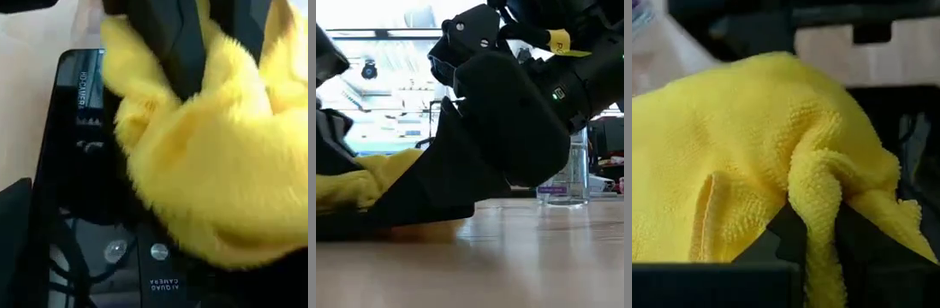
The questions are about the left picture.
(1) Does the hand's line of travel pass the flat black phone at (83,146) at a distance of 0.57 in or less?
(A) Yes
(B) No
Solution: (B)
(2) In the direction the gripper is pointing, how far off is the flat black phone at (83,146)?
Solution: 0.016 m
